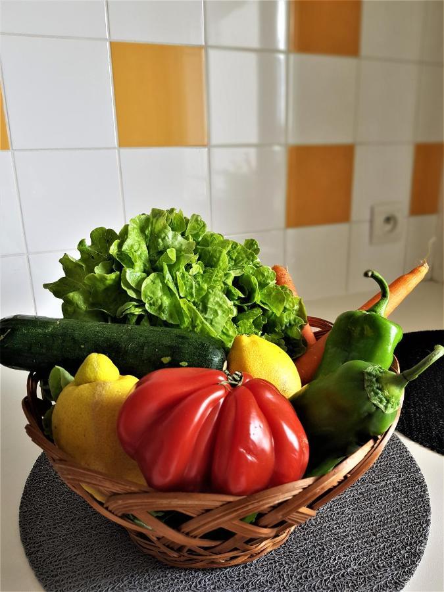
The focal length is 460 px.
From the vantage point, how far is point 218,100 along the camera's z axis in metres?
1.04

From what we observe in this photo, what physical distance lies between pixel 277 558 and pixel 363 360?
0.24 metres

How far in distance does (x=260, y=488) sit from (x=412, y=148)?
1.20m

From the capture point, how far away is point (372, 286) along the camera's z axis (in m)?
1.38

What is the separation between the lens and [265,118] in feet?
3.60

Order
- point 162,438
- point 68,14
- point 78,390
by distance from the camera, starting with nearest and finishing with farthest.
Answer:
point 162,438 < point 78,390 < point 68,14

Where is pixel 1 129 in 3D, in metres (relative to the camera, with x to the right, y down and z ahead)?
(-0.43, -0.33, 0.90)

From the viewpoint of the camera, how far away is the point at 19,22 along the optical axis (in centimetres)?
87

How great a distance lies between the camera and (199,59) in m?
1.00

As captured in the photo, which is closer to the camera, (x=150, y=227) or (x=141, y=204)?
(x=150, y=227)

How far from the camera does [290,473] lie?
0.40m

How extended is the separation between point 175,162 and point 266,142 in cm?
23

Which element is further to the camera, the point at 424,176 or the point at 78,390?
the point at 424,176

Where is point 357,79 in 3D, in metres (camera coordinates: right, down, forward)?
(0.34, -0.55, 1.16)

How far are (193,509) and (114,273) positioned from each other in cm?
34

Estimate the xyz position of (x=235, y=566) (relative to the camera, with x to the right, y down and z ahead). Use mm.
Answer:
(13, 272, 464)

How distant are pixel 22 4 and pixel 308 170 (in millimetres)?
710

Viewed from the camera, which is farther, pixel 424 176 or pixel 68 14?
pixel 424 176

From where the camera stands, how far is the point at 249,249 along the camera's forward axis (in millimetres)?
770

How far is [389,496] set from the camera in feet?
1.82

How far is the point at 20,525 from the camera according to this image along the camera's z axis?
53 centimetres

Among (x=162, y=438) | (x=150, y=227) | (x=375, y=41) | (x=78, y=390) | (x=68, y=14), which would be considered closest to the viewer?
(x=162, y=438)

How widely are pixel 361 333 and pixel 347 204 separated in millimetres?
764
